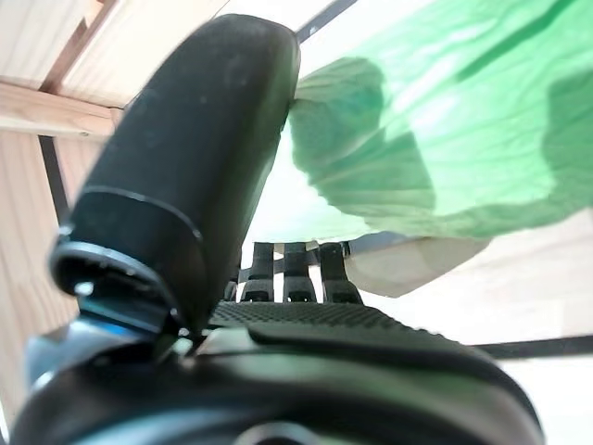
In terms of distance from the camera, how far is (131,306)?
51mm
